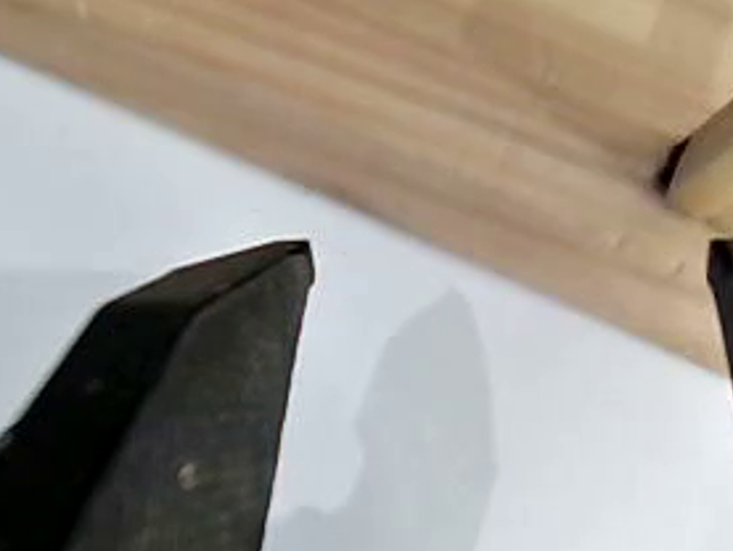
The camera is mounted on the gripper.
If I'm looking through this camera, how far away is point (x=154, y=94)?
16.9cm

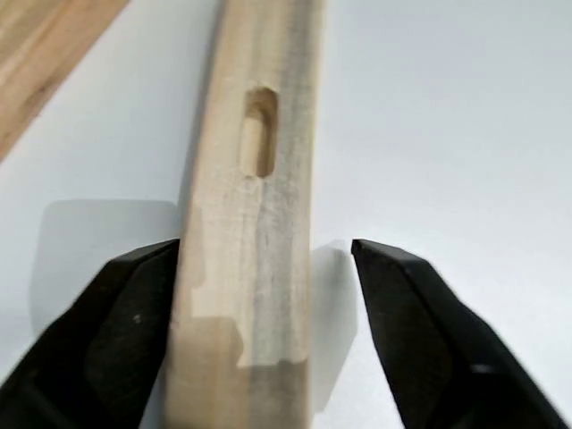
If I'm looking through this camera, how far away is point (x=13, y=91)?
10.1cm

